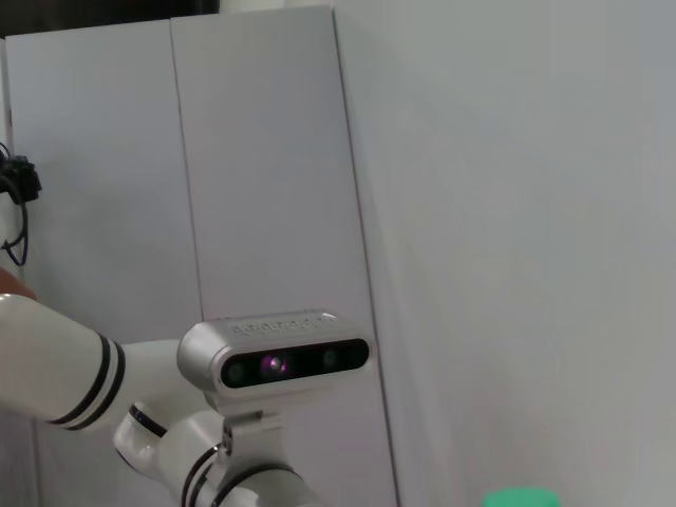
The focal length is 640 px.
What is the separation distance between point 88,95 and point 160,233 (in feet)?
0.72

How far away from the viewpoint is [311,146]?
0.98 m

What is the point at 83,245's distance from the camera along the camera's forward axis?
882 millimetres

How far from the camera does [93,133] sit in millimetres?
902

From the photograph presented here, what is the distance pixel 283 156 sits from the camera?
0.96 meters

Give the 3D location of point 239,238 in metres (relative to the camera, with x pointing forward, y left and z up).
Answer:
(0.932, 0.154, 0.024)

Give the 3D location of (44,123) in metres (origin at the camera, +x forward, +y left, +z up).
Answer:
(0.893, 0.415, 0.182)

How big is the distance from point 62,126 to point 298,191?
1.111 ft

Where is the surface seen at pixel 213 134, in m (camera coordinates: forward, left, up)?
(0.941, 0.193, 0.177)

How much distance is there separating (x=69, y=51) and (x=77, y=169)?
17.1 centimetres

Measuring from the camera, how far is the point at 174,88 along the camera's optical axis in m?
0.94

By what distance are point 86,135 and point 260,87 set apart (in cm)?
25.9

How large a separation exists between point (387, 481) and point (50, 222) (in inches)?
23.54

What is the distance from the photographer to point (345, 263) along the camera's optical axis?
38.15 inches

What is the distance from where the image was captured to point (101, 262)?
884 mm

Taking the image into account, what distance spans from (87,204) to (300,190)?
0.30 m

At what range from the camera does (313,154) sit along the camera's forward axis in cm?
97.7

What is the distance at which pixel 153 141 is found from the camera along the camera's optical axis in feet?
3.02
